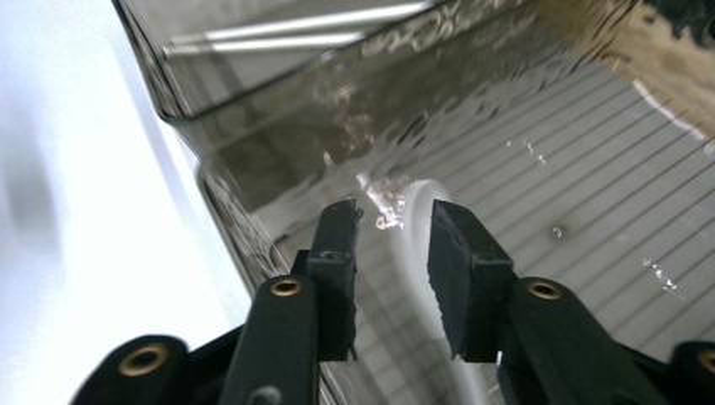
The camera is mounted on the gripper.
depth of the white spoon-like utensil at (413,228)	7 inches
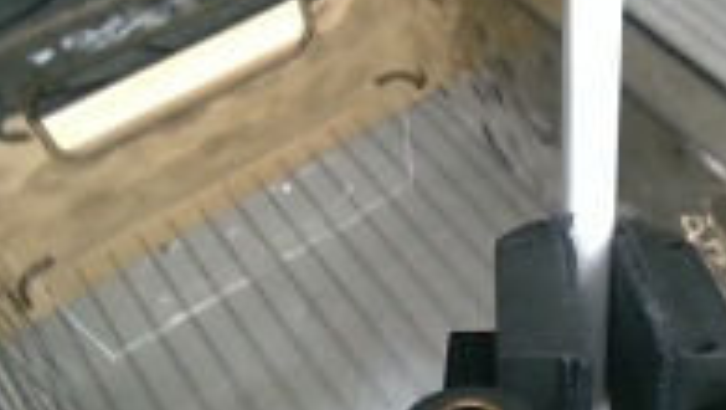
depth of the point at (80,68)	9 inches
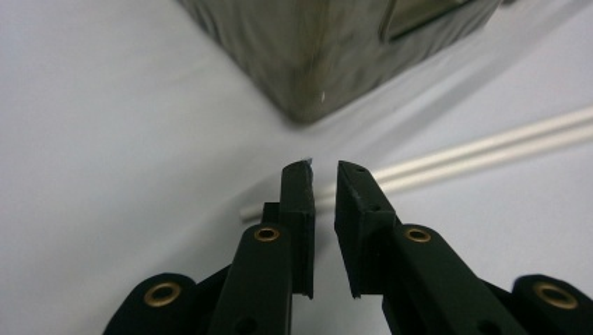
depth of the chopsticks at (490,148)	6 inches
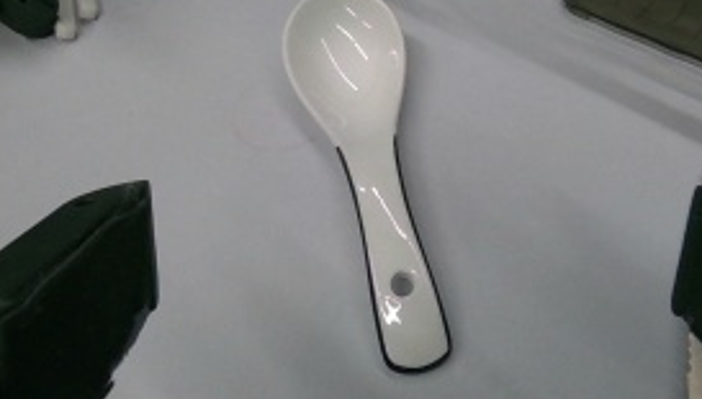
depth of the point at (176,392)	6 inches
